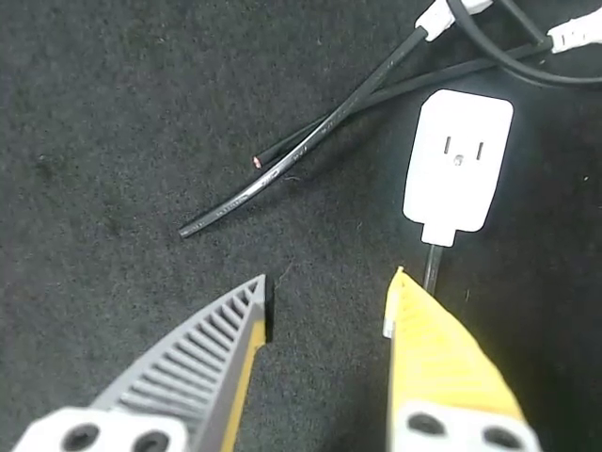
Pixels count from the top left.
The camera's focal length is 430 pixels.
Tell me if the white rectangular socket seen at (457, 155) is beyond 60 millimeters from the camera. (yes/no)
Yes
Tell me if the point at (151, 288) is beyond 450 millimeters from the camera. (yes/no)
No
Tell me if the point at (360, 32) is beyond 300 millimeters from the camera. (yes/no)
No
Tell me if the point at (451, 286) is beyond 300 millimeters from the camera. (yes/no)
No
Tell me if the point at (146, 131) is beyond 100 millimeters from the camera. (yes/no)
Yes
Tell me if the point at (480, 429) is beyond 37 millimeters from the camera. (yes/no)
Yes
